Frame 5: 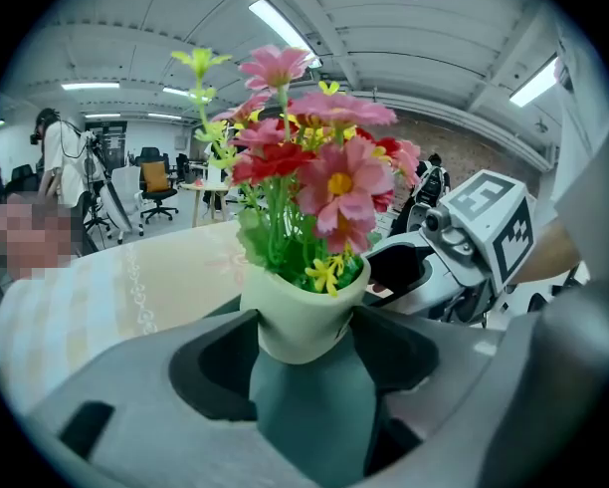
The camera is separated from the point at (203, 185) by 1.149 metres.
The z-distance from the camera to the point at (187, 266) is 0.188 metres.
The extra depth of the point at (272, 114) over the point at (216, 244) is 2.731 metres.
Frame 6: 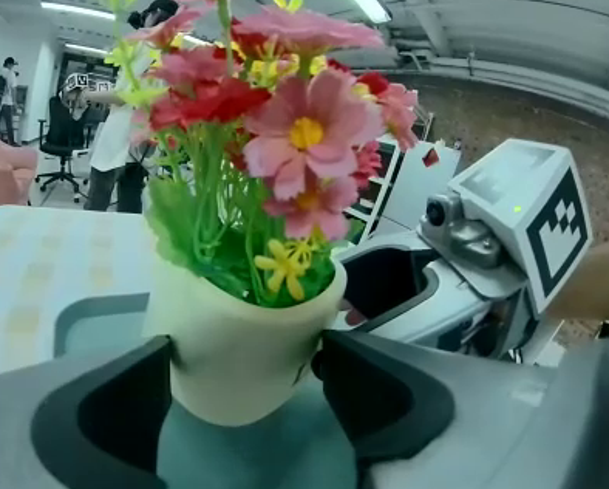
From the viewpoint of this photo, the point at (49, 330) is 0.114 metres away.
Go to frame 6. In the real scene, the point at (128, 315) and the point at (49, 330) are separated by 0.073 metres, point to point.
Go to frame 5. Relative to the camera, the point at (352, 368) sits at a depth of 0.117 metres.
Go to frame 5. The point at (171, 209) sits 2.145 metres from the camera.
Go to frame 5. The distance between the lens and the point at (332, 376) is 0.109 metres.
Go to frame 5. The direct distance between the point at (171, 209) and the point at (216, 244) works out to 3.005 metres.
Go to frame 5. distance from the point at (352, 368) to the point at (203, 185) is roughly 1.546 metres
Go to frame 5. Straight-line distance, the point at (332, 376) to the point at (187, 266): 0.228 metres.
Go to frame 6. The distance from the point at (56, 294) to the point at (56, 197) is 2.713 metres.
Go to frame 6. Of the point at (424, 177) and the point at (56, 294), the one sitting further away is the point at (424, 177).
